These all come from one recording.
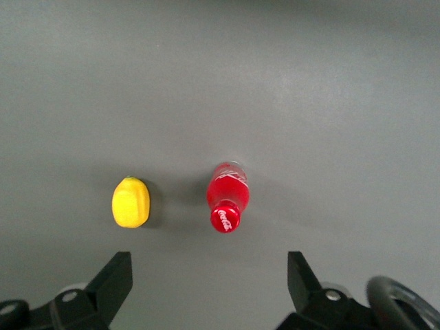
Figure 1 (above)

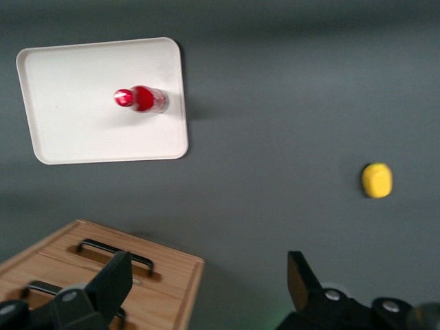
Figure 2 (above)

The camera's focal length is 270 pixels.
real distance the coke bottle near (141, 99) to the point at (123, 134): 19.0 cm.
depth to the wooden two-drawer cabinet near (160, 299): 49.2 cm.
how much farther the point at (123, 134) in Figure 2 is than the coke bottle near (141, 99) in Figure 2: 16.1 cm.
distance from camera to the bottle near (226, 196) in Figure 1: 25.9 cm.
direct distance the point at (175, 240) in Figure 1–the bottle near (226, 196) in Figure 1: 21.7 cm.
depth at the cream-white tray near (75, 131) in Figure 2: 62.6 cm.
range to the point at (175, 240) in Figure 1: 43.5 cm.
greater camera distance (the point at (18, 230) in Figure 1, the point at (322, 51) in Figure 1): The point at (18, 230) in Figure 1.
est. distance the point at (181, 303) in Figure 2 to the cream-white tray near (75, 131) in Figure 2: 45.5 cm.
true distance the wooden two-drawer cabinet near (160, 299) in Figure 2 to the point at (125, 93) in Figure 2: 37.4 cm.
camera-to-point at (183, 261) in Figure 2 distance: 63.4 cm.
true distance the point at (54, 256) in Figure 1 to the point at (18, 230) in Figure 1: 7.2 cm.
